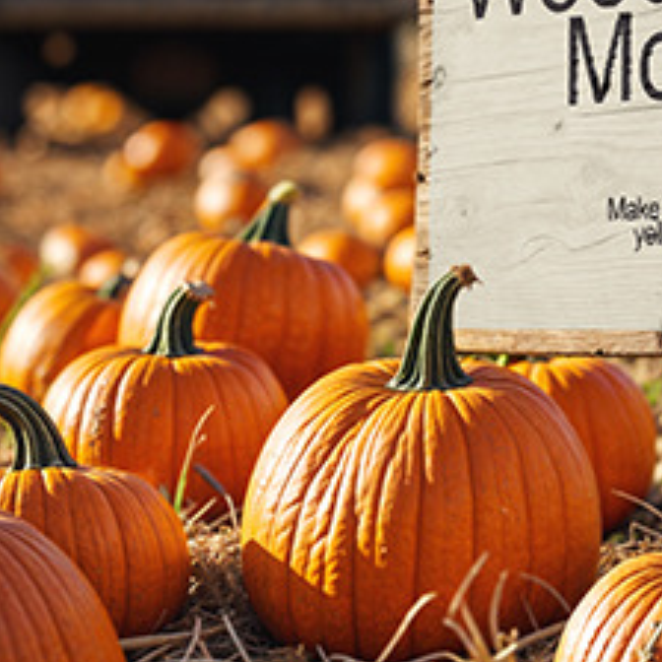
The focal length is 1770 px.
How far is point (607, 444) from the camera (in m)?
3.453
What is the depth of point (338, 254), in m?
6.078
